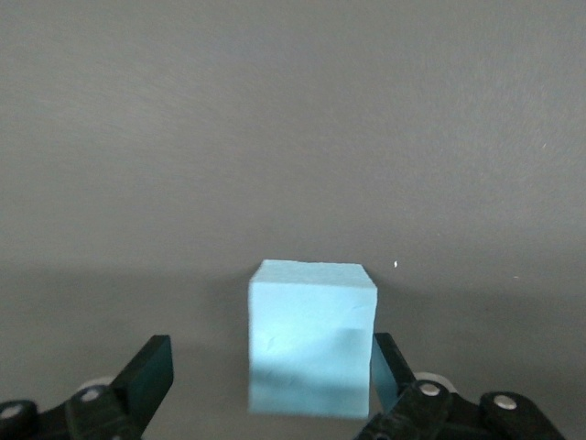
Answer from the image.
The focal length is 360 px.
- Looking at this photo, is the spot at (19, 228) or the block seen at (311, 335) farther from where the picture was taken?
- The spot at (19, 228).
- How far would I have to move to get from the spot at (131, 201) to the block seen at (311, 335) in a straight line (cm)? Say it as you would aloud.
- Fourteen centimetres.
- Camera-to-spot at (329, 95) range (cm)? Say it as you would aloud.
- Twenty-two centimetres.
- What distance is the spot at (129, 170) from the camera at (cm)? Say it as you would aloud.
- Twenty-two centimetres.
